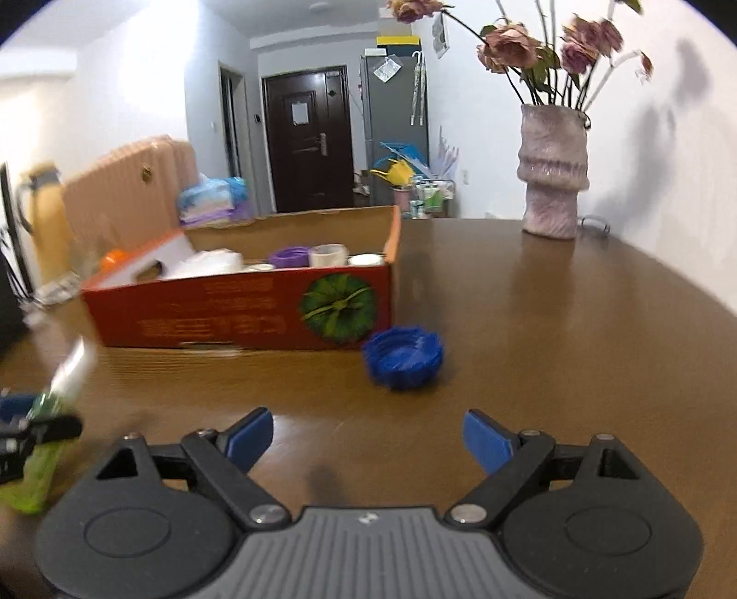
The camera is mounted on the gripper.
Of the pair the blue cap and the purple lid, the one farther out is the purple lid.
A gripper closing on the blue cap needs an opening of about 54 millimetres.
The Euclidean distance from the blue cap @ x=404, y=355 to the purple lid @ x=289, y=256 measures 261 millimetres.
